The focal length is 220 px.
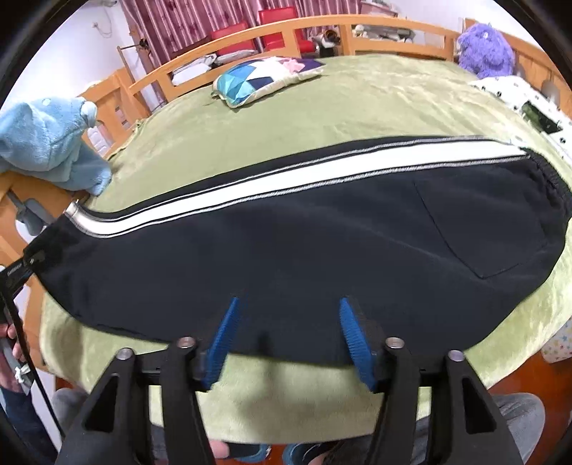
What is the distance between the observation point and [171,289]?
0.721ft

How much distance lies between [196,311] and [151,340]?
7.9 cm

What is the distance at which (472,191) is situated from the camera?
197 millimetres

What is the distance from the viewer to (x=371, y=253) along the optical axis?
18.7 centimetres

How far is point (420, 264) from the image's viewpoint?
166 millimetres

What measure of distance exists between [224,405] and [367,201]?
9.94 inches

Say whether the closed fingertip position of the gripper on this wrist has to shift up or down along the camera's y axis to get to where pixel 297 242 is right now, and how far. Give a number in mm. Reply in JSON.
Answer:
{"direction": "up", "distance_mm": 38}

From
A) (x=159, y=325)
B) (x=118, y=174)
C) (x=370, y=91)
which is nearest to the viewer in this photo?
(x=159, y=325)

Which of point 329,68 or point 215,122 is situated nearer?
point 215,122

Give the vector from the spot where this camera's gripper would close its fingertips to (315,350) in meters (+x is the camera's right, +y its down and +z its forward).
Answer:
(0.019, 0.049, 0.033)

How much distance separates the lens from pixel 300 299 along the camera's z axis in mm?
181

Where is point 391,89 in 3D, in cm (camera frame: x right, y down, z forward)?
(28.5, -43.2, 46.1)

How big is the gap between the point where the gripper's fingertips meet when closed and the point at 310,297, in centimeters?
5.3

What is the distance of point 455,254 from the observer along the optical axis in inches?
6.70

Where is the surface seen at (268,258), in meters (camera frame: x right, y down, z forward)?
(-0.021, 0.014, 0.215)

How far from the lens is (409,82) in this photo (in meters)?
0.498

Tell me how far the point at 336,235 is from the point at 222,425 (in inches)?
8.50

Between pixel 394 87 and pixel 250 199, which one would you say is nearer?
pixel 250 199

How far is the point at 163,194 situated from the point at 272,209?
0.725ft

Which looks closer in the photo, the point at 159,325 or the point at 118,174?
the point at 159,325

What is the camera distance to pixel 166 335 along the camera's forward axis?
0.184 m

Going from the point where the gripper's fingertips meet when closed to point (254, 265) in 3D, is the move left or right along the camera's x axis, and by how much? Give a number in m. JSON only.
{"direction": "left", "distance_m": 0.036}

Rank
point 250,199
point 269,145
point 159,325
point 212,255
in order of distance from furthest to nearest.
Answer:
point 269,145
point 250,199
point 212,255
point 159,325

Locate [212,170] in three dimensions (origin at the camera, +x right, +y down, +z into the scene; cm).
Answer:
(-14.1, -13.3, 36.8)

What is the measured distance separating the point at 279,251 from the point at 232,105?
525 mm

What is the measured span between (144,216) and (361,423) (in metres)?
0.413

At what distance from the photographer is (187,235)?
0.268 meters
